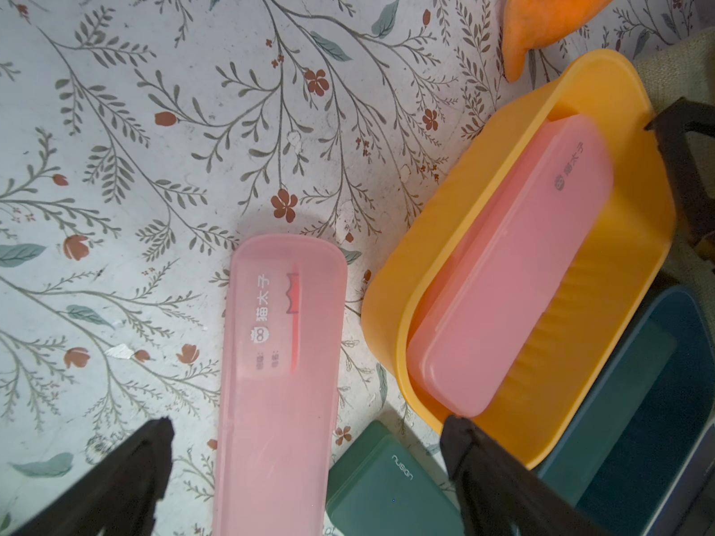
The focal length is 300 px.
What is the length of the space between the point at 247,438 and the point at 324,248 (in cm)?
11.8

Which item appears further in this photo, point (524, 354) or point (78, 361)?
point (524, 354)

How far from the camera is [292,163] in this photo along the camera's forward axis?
185 millimetres

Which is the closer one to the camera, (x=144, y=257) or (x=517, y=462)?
(x=517, y=462)

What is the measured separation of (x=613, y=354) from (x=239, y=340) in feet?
0.871

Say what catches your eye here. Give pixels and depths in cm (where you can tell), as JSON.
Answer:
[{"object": "yellow tub", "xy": [418, 232]}, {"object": "translucent pink pencil case", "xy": [279, 371], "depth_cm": 17.7}]

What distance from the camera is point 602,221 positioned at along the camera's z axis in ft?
0.901

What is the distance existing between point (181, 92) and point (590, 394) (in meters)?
0.328

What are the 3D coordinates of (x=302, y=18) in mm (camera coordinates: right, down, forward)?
(-34, -142, 178)

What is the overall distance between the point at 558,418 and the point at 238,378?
213mm

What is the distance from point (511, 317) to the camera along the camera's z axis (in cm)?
21.2

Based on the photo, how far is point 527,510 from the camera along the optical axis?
7.2 cm

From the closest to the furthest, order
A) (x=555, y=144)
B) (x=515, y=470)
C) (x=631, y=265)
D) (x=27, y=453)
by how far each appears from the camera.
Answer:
1. (x=515, y=470)
2. (x=27, y=453)
3. (x=555, y=144)
4. (x=631, y=265)

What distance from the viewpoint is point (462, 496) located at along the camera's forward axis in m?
0.087

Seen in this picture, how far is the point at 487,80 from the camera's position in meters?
0.246

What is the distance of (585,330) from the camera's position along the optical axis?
0.245 meters

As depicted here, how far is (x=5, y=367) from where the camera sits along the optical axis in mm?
129

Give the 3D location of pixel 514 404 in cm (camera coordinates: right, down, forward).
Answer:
(11.3, 9.4, 23.9)
